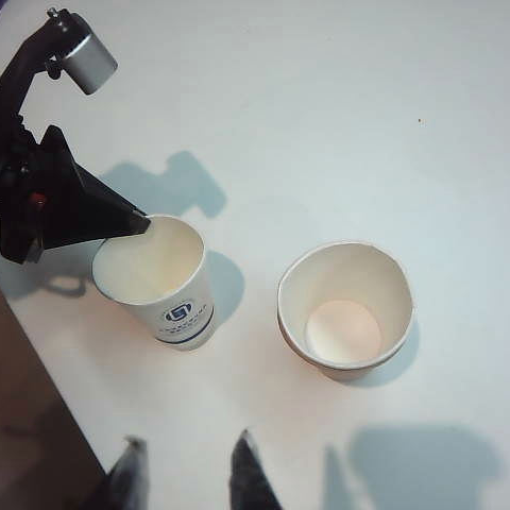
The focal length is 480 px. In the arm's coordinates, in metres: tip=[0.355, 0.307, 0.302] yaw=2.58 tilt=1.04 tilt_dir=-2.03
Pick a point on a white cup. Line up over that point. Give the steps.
White cup: at (158, 281)
Going straight down, the gripper lands at: (292, 487)
Error right in the picture ≈ -0.090 m
Error up in the picture ≈ 0.134 m
Picture right, in the arm's axes = (cos(yaw), sin(yaw)) = (cos(2.58), sin(2.58)) = (-0.846, 0.533)
Picture up, in the arm's axes = (-sin(yaw), cos(yaw)) = (-0.533, -0.846)
Move = error right × picture right + error up × picture up = -0.090 × (-0.846, 0.533) + 0.134 × (-0.533, -0.846) = (0.005, -0.161) m
Target = tip + move = (0.355, 0.307) + (0.005, -0.161) = (0.360, 0.146) m
Distance to move = √(0.005² + (-0.161)²) = 0.161 m
Lined up before the move (within 0.02 m)? 0.161 ≥ 0.02, so no
